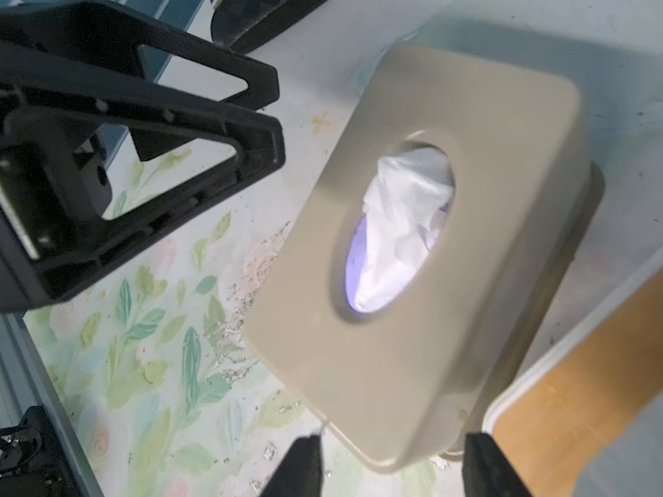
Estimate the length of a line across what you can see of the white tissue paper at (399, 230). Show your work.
Physical size ≈ 3.5 cm
Opposite edges: (364, 219), (435, 241)
Size in the image = sqrt((435 - 364)^2 + (241 - 219)^2) = 74 px
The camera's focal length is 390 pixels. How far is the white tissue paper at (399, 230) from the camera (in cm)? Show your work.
Distance from the camera = focal length * physical size / size in the image = 390 * 3.5 / 74 = 18.4 cm
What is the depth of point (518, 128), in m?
0.173
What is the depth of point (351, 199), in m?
0.201
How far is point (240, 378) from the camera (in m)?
0.321
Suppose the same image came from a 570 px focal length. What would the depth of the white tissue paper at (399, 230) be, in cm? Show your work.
Distance from the camera = focal length * physical size / size in the image = 570 * 3.5 / 74 = 27.0 cm
